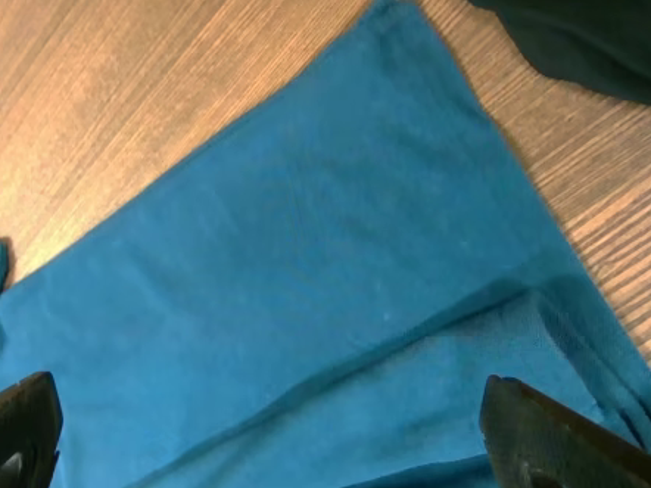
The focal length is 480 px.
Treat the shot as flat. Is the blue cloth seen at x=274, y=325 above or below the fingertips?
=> Above
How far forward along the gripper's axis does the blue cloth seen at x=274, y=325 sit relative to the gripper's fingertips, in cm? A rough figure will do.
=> 19 centimeters
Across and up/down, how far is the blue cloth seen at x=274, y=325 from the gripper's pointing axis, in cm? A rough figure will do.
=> 1 centimeter to the left, then 12 centimeters down
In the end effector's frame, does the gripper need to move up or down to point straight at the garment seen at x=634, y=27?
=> Up
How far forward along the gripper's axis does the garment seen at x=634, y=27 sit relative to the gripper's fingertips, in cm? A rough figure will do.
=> 16 centimeters
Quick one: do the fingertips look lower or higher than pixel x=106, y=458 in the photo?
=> Higher
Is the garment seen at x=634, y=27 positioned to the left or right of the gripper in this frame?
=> Right
